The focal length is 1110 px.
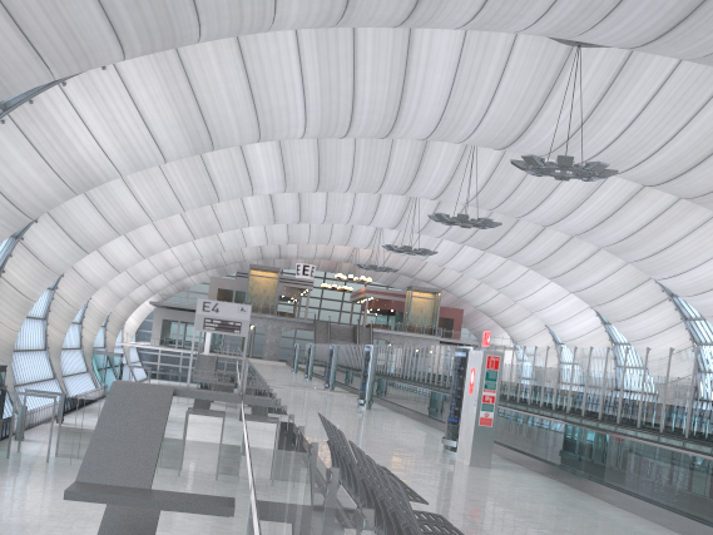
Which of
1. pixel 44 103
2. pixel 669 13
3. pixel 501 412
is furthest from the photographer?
pixel 44 103

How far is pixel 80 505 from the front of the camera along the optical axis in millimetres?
39511

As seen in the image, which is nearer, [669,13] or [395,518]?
[395,518]

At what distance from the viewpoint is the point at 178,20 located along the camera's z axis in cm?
2984

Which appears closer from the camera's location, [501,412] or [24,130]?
[501,412]

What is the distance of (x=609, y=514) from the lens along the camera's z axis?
12.8 m

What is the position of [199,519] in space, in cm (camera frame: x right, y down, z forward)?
(-562, 903, 3953)

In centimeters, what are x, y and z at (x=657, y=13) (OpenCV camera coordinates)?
(835, -703, 3114)

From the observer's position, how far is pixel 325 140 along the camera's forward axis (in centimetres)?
6187

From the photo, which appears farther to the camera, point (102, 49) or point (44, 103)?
point (44, 103)

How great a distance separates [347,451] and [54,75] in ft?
82.5

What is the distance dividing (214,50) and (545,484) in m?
30.1

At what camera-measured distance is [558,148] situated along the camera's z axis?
5019 cm

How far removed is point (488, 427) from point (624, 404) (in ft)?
9.38

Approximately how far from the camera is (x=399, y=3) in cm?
3109

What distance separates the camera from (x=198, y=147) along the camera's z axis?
4851 cm

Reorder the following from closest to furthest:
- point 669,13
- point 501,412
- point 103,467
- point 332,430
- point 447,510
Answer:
point 332,430 → point 447,510 → point 501,412 → point 103,467 → point 669,13

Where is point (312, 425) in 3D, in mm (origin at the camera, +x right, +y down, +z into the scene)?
(-882, 3182, 22256)

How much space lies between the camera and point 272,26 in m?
32.7

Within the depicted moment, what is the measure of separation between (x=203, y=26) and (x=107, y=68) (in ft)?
39.9

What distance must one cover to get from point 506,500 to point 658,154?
125 feet

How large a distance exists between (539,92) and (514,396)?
22.2 metres

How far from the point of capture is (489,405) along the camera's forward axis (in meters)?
17.2
